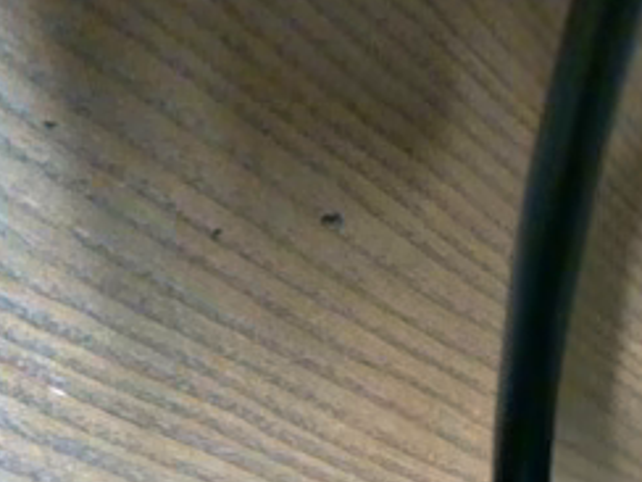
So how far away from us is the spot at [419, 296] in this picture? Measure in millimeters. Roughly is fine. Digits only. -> 145
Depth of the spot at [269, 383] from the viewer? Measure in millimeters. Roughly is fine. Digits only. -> 142
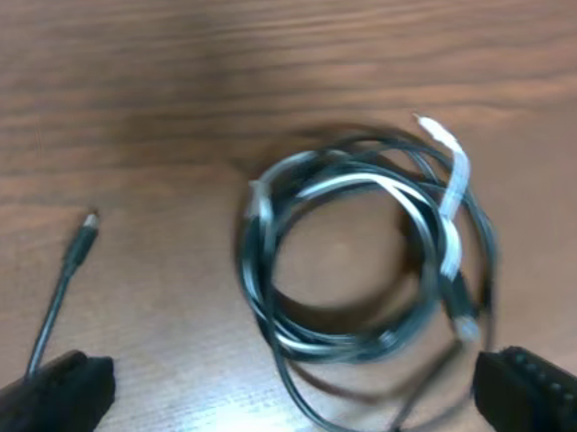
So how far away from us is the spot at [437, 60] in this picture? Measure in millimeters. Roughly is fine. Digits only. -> 284
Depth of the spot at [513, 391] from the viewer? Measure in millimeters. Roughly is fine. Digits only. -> 84
